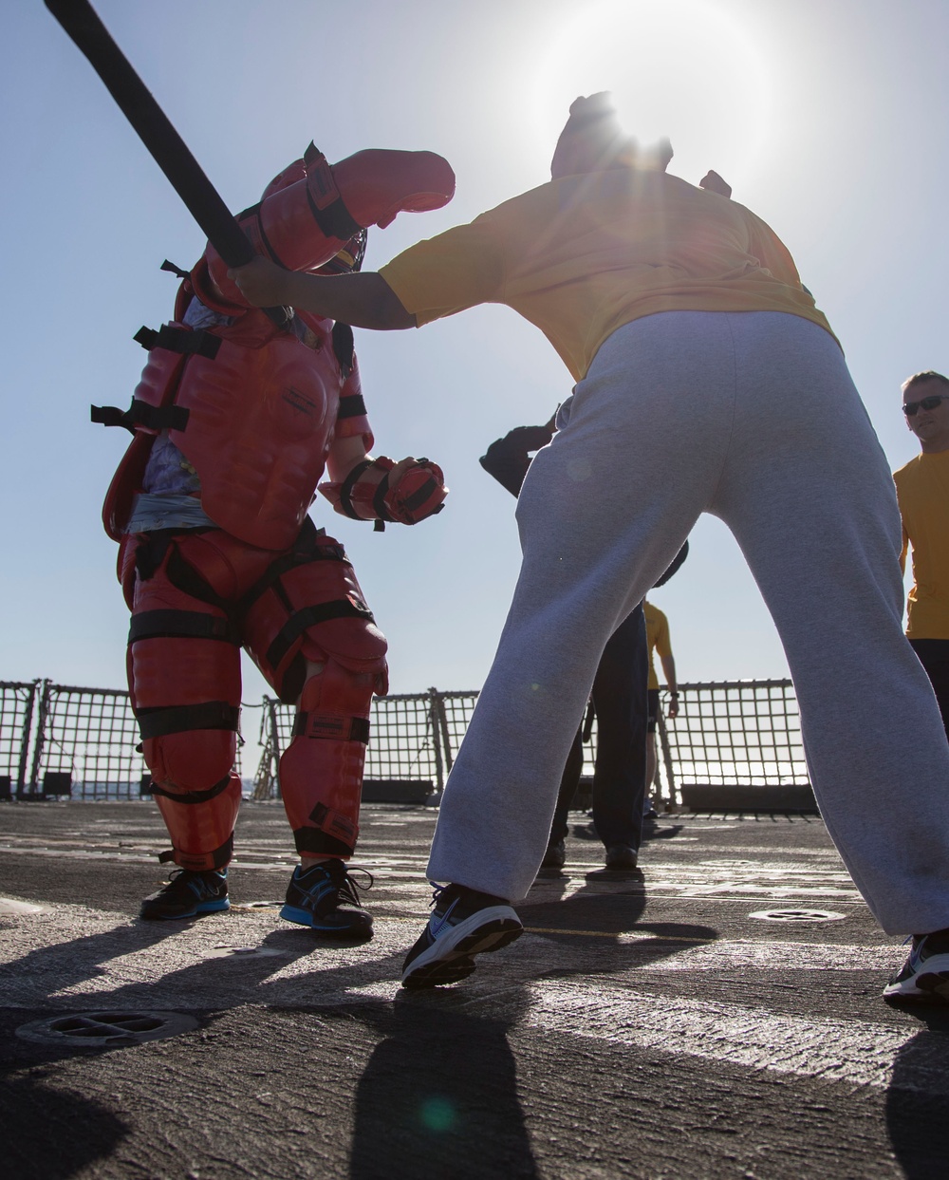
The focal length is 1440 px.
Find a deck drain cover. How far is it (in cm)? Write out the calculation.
Position in the image: (106, 1028)
Opposite edges: (17, 1033), (195, 1023)
Size in pixels = sqrt((195 - 17)^2 + (1033 - 1023)^2) = 178 px
Actual size ≈ 26.4 cm
Depth = focal length * actual size / size in pixels = 1440 * 26.4 / 178 = 213.6 cm
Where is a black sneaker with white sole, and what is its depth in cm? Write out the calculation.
Position in the image: (458, 936)
Opposite edges: (402, 983), (502, 898)
Size in pixels = sqrt((502 - 402)^2 + (983 - 898)^2) = 131 px
Actual size ≈ 20.4 cm
Depth = focal length * actual size / size in pixels = 1440 * 20.4 / 131 = 224.2 cm
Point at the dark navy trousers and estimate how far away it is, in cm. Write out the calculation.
Position in the image: (614, 739)
Opposite edges: (600, 839), (641, 603)
Size in pixels = sqrt((641 - 600)^2 + (839 - 603)^2) = 240 px
Actual size ≈ 72.0 cm
Depth = focal length * actual size / size in pixels = 1440 * 72.0 / 240 = 432.0 cm
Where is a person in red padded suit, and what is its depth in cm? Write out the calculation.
Position in the image: (264, 539)
Opposite edges: (223, 906), (311, 144)
Size in pixels = sqrt((311 - 223)^2 + (906 - 144)^2) = 767 px
Actual size ≈ 173.0 cm
Depth = focal length * actual size / size in pixels = 1440 * 173.0 / 767 = 324.8 cm
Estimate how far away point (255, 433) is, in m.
3.34
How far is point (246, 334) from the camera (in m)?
3.37
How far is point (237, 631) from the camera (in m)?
3.30
